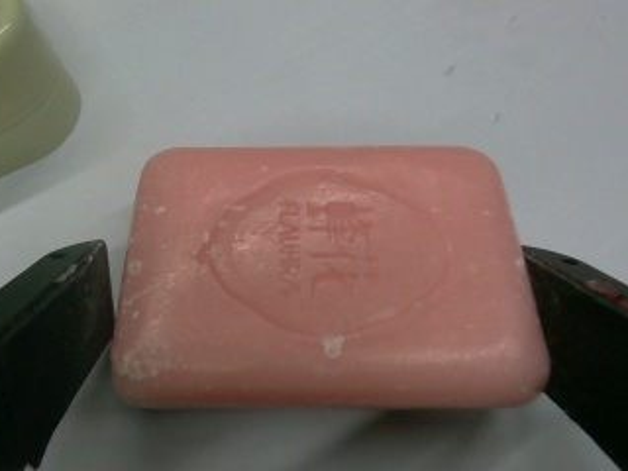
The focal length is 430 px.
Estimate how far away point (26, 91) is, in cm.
10.8
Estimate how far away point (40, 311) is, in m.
0.06
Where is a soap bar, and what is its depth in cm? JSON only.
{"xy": [326, 281], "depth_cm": 7.0}
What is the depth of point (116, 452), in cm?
8.8
